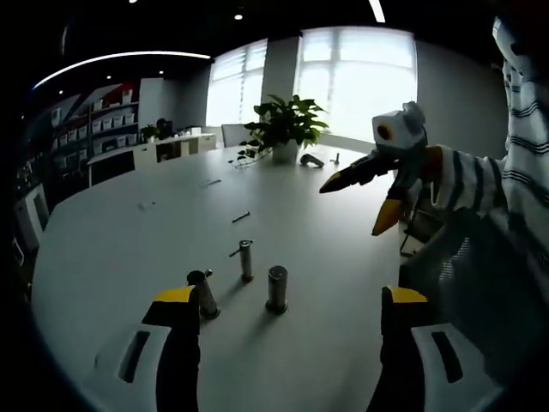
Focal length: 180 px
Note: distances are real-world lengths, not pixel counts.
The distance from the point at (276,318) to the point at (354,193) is 511 mm.
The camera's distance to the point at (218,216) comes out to 382 mm.
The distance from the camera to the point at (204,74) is 3255 mm.
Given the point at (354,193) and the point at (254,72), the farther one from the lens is the point at (254,72).
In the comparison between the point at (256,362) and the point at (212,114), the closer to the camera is the point at (256,362).
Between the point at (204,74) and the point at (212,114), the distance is 1265 mm.
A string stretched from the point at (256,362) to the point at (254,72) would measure 3764 mm.
